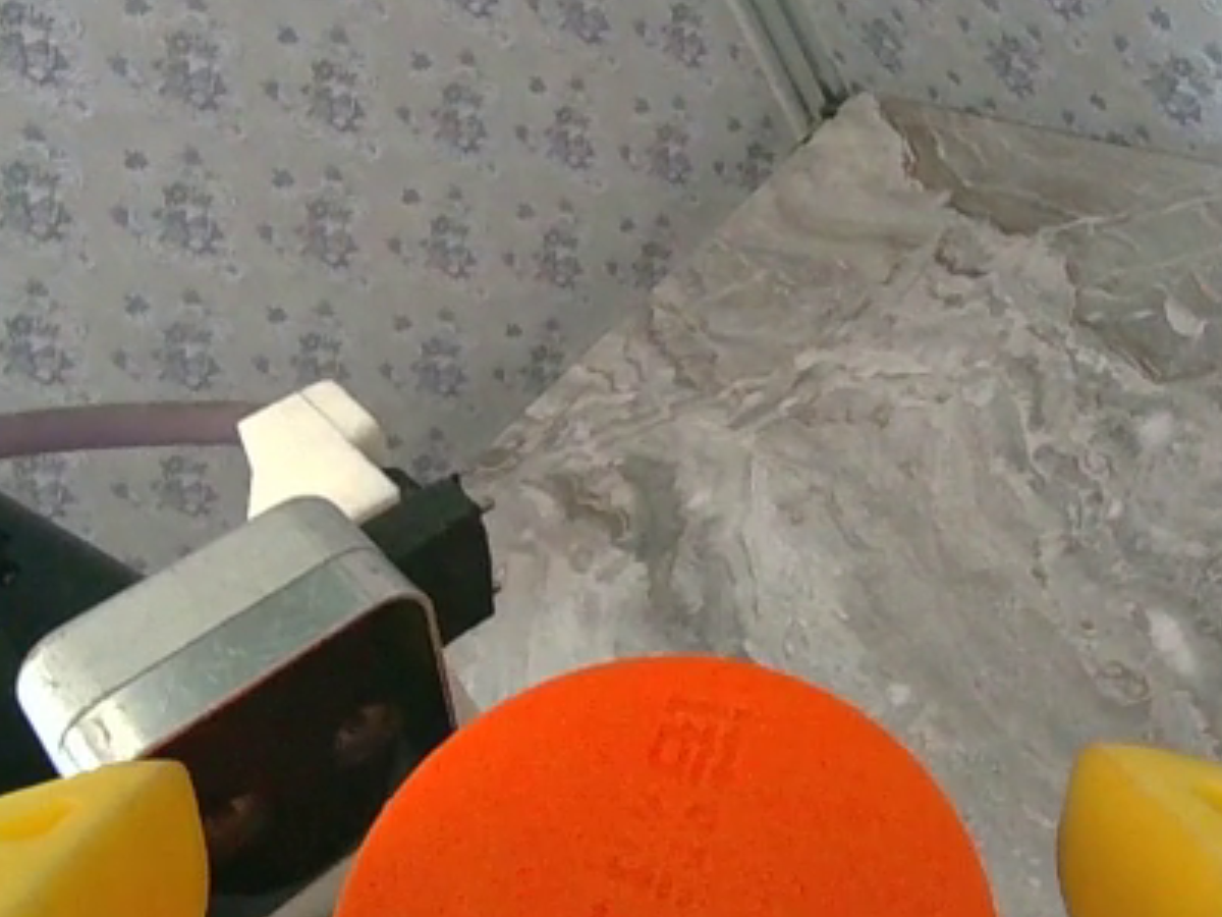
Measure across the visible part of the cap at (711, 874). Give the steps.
True span ≈ 4.7 cm
Edges: (352, 874), (985, 874)
Apparent span = 985 − 352 = 633 px
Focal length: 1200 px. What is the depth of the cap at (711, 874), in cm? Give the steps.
Distance from the camera = focal length × true span ÷ apparent span = 1200 × 4.7 ÷ 633 = 8.9 cm
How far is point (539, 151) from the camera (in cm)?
82.8
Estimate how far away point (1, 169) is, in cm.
65.4
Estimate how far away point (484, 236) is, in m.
0.83
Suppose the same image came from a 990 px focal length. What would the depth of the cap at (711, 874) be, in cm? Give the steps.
Distance from the camera = focal length × true span ÷ apparent span = 990 × 4.7 ÷ 633 = 7.4 cm
